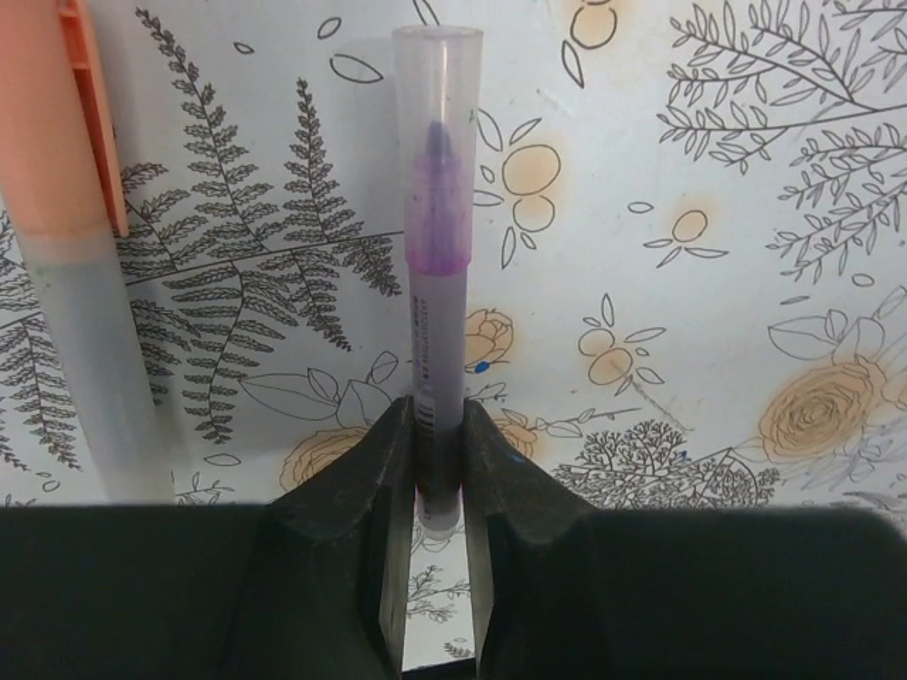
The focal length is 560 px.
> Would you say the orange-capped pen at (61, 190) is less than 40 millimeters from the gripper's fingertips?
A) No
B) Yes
A)
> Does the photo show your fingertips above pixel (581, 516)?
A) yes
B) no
A)
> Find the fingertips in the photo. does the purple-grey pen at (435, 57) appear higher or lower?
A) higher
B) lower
A)
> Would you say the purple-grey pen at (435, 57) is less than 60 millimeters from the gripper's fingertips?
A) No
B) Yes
A)
